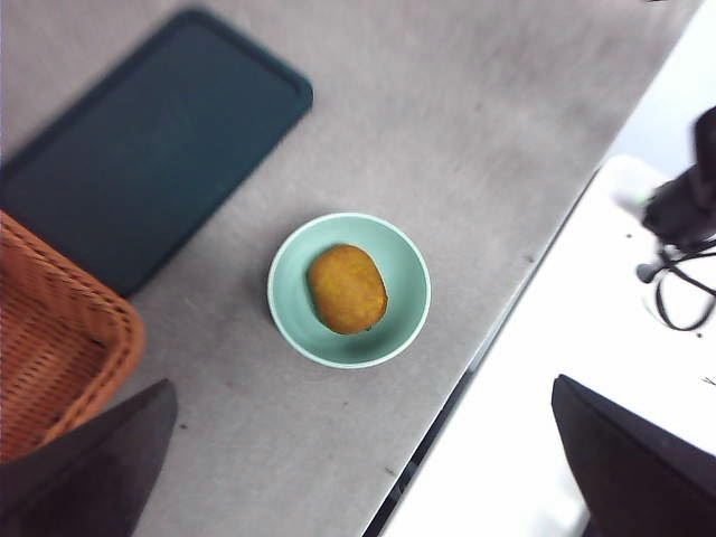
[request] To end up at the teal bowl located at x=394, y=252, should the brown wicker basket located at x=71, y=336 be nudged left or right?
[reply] right
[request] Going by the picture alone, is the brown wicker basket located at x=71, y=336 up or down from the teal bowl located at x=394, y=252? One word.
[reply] down
